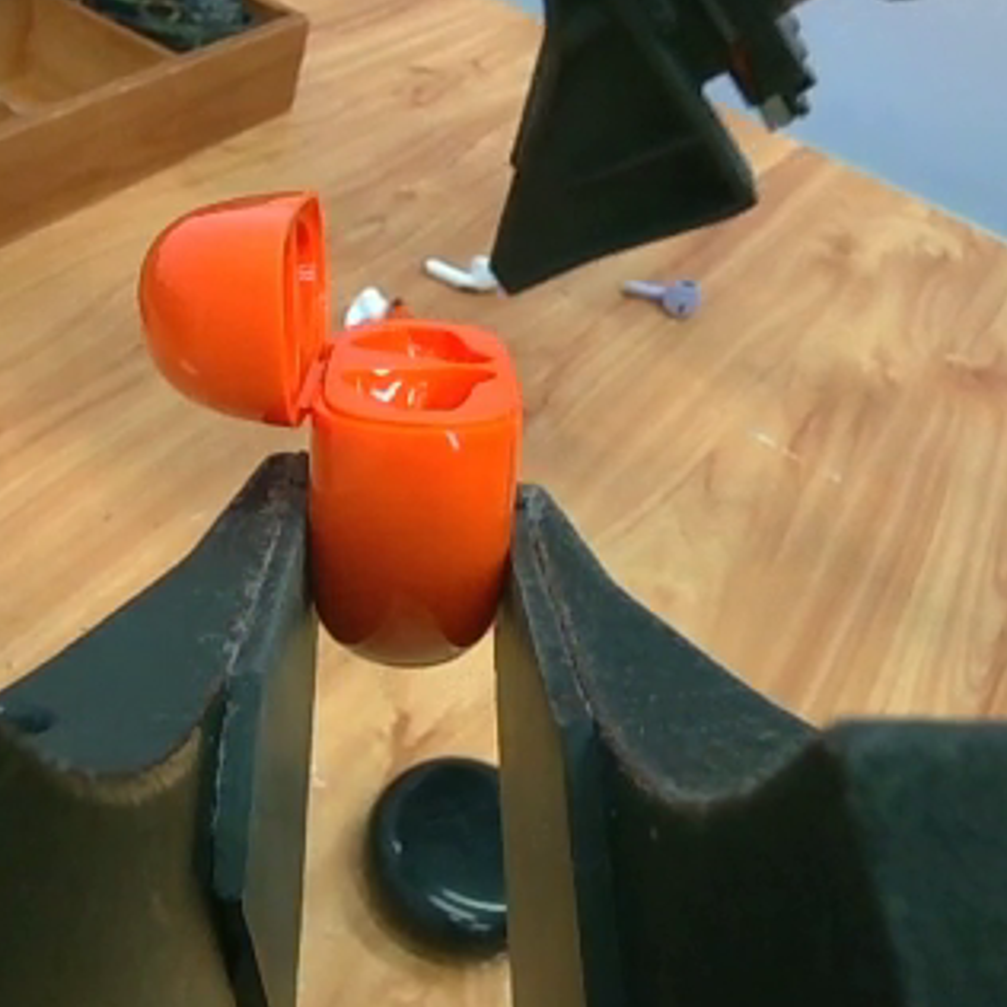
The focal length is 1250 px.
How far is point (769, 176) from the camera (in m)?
0.684
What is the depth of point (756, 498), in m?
0.454
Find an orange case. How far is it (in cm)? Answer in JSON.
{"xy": [412, 403], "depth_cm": 11.5}
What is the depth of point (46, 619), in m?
0.338
